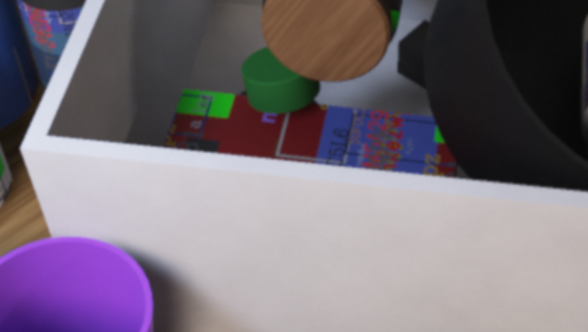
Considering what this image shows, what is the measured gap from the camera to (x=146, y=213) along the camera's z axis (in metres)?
0.537

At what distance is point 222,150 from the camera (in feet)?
2.028

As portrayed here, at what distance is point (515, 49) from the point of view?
623 mm

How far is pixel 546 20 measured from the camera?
0.630m

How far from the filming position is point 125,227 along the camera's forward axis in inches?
21.61

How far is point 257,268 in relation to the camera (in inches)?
21.94

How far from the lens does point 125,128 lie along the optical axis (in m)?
0.638

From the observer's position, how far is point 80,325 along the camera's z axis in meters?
0.603
